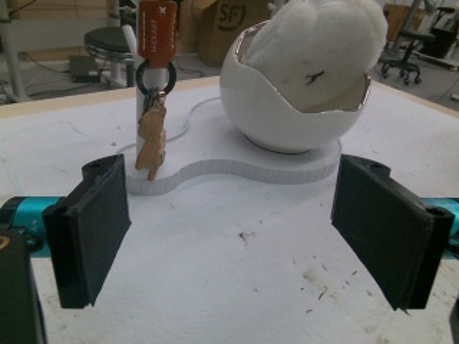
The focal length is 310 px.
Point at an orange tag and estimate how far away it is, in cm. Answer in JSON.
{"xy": [151, 45], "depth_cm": 20.0}
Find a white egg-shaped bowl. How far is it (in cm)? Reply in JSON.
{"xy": [289, 131], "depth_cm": 26.1}
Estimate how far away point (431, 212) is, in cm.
7.0
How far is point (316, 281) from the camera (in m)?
0.198
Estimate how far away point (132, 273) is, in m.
0.185
